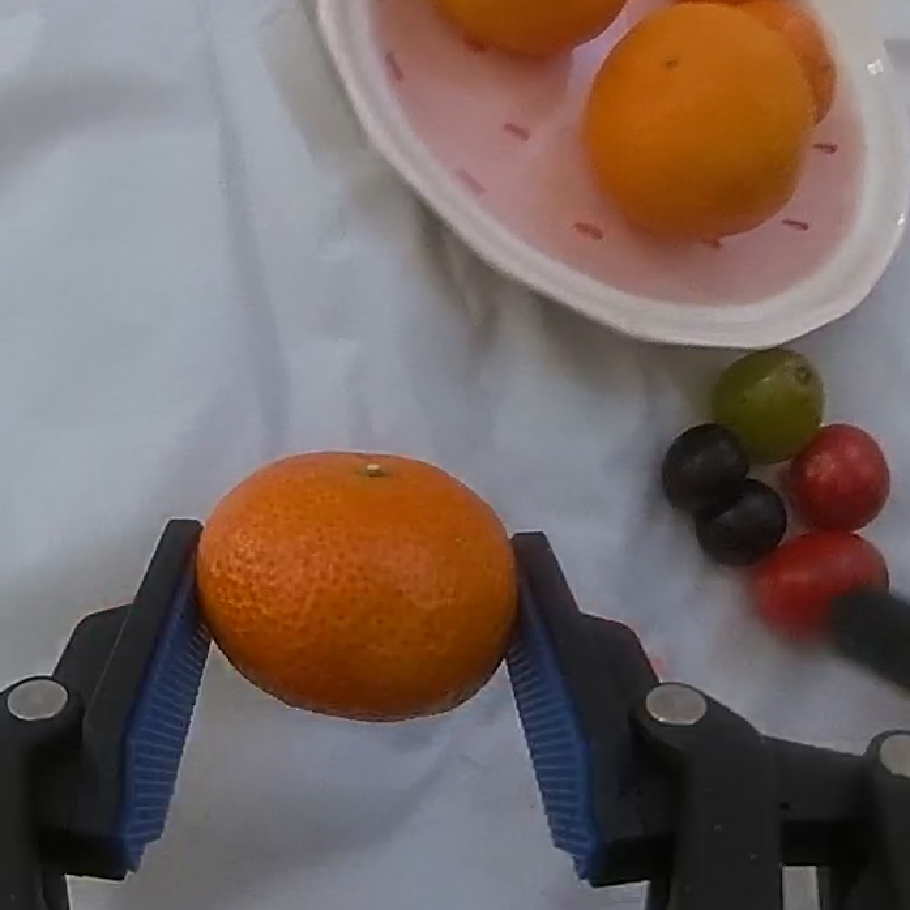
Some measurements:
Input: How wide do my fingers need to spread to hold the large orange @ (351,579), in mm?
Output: 42 millimetres
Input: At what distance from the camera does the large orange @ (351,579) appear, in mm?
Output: 95 millimetres
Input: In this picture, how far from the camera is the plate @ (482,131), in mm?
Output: 218 millimetres
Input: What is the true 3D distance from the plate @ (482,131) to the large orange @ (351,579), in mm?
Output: 156 millimetres
